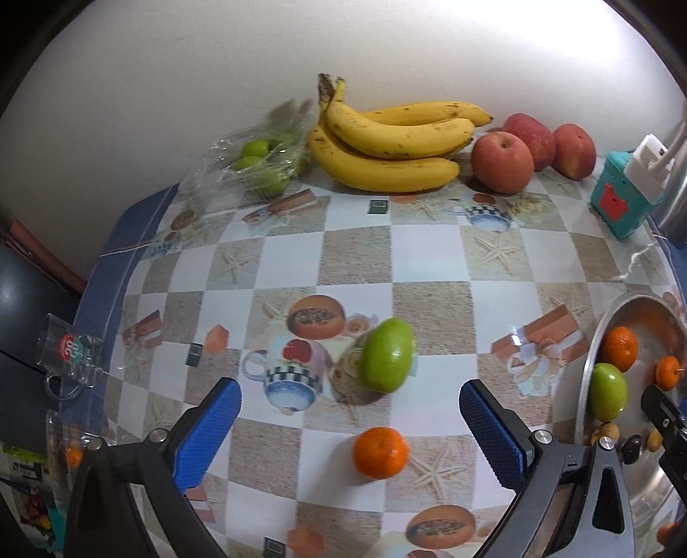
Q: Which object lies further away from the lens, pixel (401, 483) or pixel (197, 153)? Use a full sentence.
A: Seen from the camera, of pixel (401, 483) and pixel (197, 153) the further one is pixel (197, 153).
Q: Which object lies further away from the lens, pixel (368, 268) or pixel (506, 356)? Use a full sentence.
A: Seen from the camera, of pixel (368, 268) and pixel (506, 356) the further one is pixel (368, 268).
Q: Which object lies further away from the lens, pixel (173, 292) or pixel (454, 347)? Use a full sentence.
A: Seen from the camera, of pixel (173, 292) and pixel (454, 347) the further one is pixel (173, 292).
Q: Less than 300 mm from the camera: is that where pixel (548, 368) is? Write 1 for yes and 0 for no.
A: 1
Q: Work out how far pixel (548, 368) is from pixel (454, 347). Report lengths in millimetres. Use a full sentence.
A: Measured point to point, pixel (548, 368) and pixel (454, 347) are 87 mm apart.
